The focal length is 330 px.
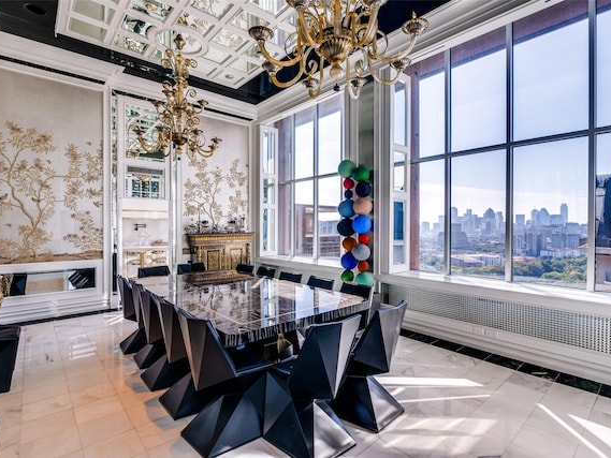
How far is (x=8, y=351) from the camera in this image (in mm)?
2303

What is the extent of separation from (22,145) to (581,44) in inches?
291

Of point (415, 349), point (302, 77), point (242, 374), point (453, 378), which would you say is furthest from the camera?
point (302, 77)

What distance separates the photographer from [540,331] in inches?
132

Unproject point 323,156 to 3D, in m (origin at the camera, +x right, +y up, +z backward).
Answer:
(0.37, 1.47, -6.62)

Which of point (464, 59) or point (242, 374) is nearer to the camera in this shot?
point (242, 374)

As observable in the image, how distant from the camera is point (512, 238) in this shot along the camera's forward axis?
13.1ft

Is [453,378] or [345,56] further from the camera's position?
[453,378]

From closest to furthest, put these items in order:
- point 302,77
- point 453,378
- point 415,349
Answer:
point 453,378 → point 415,349 → point 302,77

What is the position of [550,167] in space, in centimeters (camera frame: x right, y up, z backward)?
(282, 70, -372)

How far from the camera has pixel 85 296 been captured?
5.44 meters

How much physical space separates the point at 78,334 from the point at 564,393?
5522 millimetres

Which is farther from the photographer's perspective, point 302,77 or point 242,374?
point 302,77

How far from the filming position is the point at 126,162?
590cm

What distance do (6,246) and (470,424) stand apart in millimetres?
6182

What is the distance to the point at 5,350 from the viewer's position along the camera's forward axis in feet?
7.54

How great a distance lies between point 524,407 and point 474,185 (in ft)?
9.05

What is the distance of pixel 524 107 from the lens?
3947mm

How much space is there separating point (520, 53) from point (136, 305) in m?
5.25

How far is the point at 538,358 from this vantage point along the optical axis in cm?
336

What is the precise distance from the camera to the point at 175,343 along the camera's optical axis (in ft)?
7.79

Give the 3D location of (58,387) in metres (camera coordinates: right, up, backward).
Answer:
(-2.21, -1.43, -2.99)

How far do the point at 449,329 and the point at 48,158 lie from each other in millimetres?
6330
